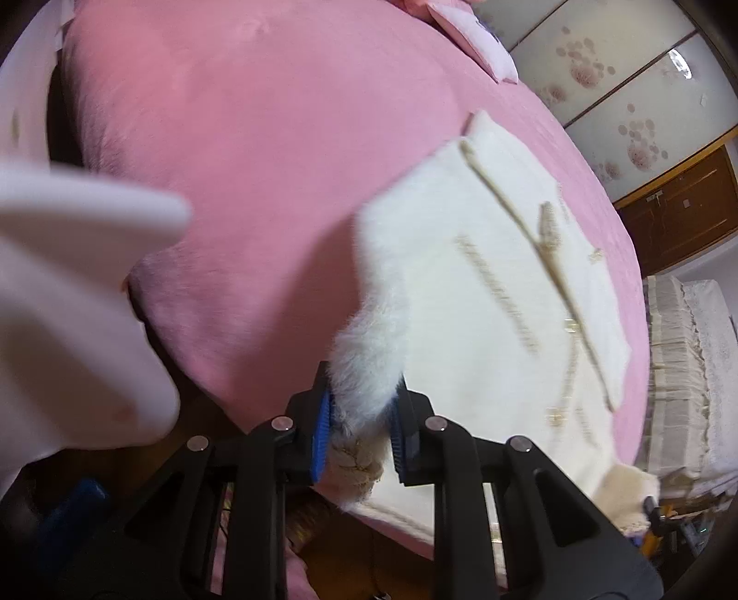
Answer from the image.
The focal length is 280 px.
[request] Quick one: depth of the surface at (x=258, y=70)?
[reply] 8.6 inches or so.
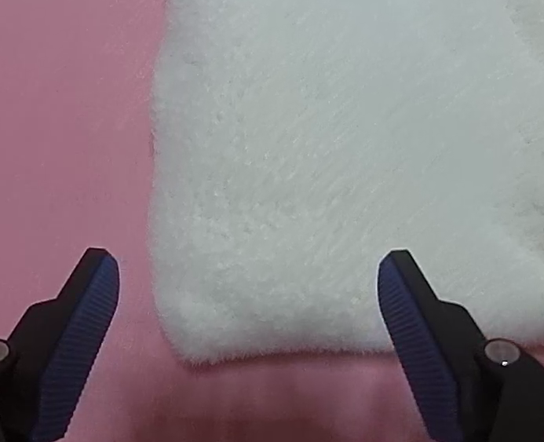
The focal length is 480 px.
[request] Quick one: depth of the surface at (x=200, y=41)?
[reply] 11.2 inches or so.
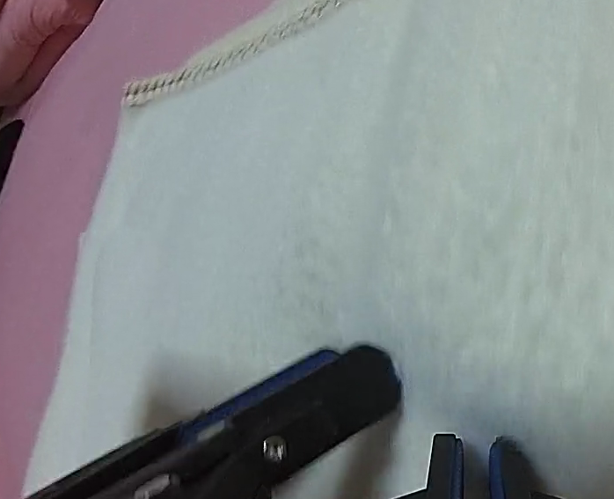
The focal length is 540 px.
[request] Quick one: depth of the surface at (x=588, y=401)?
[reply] 4.0 inches or so.
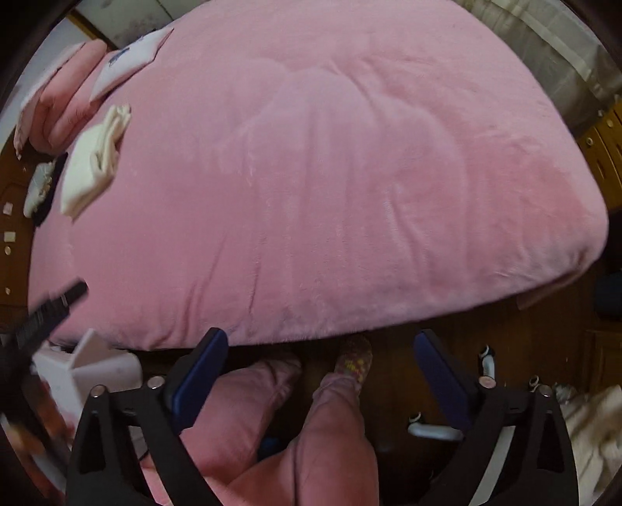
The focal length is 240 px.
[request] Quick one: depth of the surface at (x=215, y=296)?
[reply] 13.9 inches or so.
